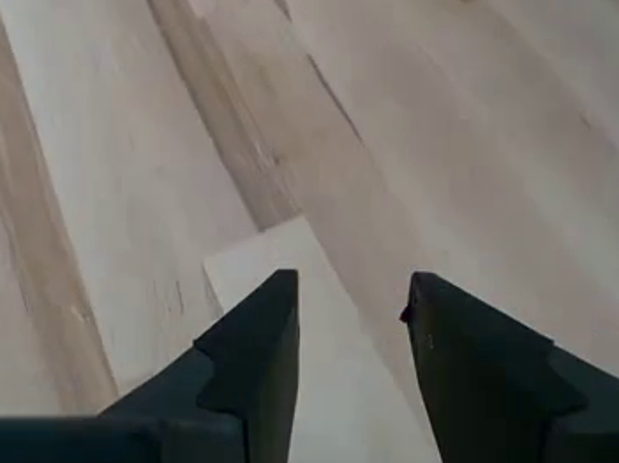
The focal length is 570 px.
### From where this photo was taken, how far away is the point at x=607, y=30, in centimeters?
26.4 centimeters from the camera.

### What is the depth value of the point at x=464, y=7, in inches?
About 10.7 inches from the camera.

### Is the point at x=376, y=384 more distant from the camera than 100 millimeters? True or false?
true

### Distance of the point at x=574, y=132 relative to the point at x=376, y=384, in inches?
It's about 5.3 inches.

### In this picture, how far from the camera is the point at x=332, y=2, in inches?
Looks like 10.9 inches.

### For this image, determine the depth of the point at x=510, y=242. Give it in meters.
Roughly 0.223 meters.

